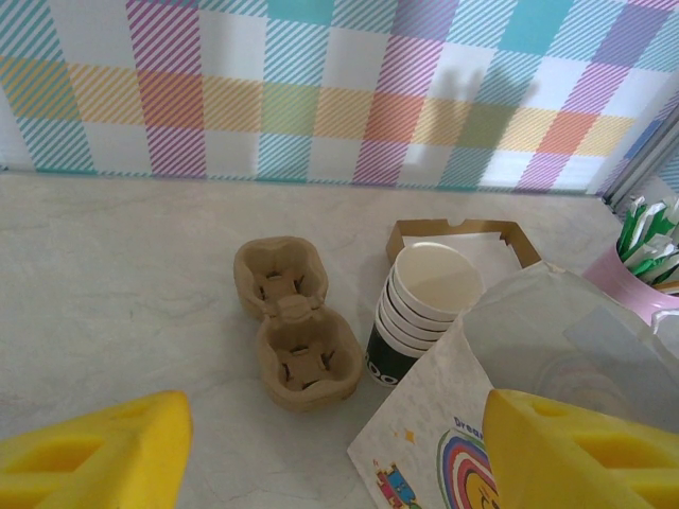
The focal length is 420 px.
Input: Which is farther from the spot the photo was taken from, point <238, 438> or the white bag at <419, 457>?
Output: point <238, 438>
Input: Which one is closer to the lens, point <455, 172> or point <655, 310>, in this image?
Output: point <655, 310>
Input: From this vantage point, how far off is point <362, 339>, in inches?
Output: around 21.3 inches
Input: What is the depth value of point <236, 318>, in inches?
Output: around 20.8 inches
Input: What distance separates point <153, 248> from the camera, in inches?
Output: around 22.8 inches
